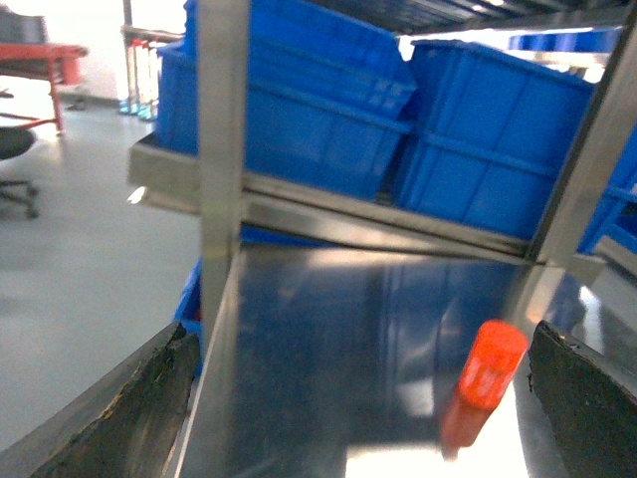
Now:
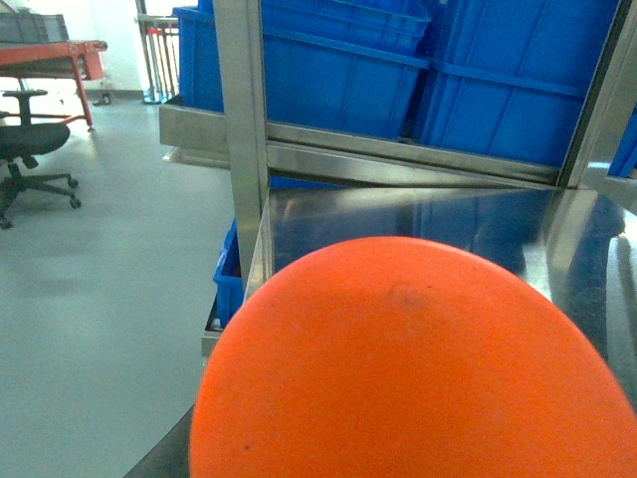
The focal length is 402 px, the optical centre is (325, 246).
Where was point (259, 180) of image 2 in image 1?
[229, 233]
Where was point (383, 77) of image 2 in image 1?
[365, 137]
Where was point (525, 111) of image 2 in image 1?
[500, 184]
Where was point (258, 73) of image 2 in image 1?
[238, 127]
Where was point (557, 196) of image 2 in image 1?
[526, 272]
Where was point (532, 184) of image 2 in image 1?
[503, 256]
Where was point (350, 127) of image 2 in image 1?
[328, 182]
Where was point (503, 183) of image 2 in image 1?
[475, 253]
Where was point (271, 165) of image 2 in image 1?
[243, 218]
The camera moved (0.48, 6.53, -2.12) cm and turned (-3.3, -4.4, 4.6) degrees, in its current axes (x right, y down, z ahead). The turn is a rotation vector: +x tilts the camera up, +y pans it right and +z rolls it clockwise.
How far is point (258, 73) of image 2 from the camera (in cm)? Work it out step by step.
Same point in image 1: (238, 127)
Lens distortion: small
Corrected for the turn = (238, 127) rotated by (3.3, 4.4, -4.6) degrees = (258, 110)
Disparity in y = 110 - 73 = 37 px
Pixels from centre = 110 - 246 = -136 px
Depth = (focal length * move down - pixels from centre * move ahead) / disparity = (402 * 6.53 - (-136) * (-2.12)) / 37 = (2625.06 - 288.32) / 37 = 2336.74 / 37 = 63.2 cm
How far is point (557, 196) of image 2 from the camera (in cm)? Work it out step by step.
Same point in image 1: (526, 272)
Lens distortion: small
Corrected for the turn = (526, 272) rotated by (3.3, 4.4, -4.6) degrees = (567, 231)
Disparity in y = 231 - 196 = 35 px
Pixels from centre = 231 - 246 = -15 px
Depth = (focal length * move down - pixels from centre * move ahead) / disparity = (402 * 6.53 - (-15) * (-2.12)) / 35 = (2625.06 - 31.8) / 35 = 2593.26 / 35 = 74.1 cm
